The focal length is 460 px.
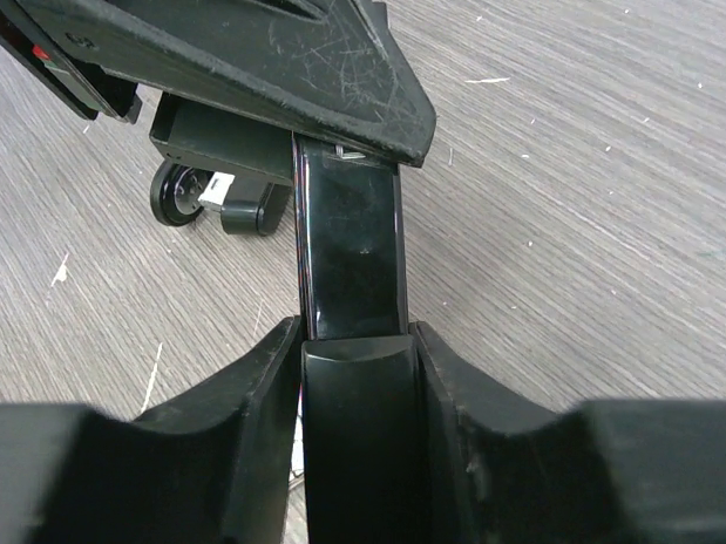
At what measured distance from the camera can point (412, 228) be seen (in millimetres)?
250

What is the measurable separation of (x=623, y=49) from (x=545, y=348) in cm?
18.9

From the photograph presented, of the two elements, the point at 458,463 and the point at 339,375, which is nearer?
the point at 458,463

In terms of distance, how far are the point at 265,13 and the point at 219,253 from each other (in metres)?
0.189

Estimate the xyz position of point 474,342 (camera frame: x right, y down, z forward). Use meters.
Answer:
(0.053, 0.033, 0.217)

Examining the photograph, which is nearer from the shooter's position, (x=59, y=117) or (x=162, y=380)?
(x=162, y=380)

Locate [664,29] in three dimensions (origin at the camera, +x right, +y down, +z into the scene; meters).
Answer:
(0.177, -0.142, 0.268)

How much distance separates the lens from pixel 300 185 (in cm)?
11.0

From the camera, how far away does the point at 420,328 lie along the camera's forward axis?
0.437ft

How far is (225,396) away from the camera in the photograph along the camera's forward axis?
8.5 centimetres

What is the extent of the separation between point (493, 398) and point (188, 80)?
0.086 meters

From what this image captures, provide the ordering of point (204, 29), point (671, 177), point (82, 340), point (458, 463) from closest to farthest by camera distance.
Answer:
point (458, 463) < point (204, 29) < point (671, 177) < point (82, 340)

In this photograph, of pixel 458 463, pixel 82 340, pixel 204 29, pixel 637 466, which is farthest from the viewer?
pixel 82 340

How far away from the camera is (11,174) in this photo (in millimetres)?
340

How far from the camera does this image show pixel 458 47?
29.7 centimetres

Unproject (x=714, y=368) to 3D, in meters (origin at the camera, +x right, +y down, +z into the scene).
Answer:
(0.148, 0.041, 0.192)

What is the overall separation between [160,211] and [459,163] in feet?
0.554

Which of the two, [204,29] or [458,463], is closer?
[458,463]

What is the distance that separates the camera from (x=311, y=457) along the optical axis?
9.6cm

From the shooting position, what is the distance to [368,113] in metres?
0.102

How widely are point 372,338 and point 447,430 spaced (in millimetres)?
34

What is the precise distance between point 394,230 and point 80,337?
237 mm

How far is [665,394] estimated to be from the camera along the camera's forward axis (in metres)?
0.192
